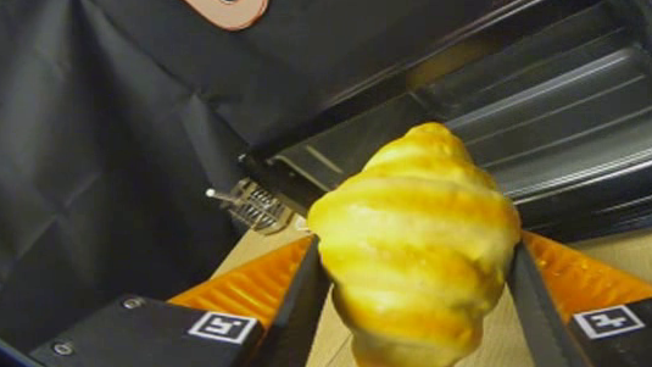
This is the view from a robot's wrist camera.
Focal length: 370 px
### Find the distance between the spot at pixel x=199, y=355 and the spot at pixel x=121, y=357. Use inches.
about 0.8 inches

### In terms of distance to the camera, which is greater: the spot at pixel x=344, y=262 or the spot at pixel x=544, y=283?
the spot at pixel x=344, y=262

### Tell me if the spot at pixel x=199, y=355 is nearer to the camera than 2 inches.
no

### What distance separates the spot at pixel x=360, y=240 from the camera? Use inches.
about 4.7 inches

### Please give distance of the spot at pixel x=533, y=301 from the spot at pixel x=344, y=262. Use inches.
about 2.5 inches

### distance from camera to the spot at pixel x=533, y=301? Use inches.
about 3.7 inches

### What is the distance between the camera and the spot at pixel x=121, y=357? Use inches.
about 2.5 inches

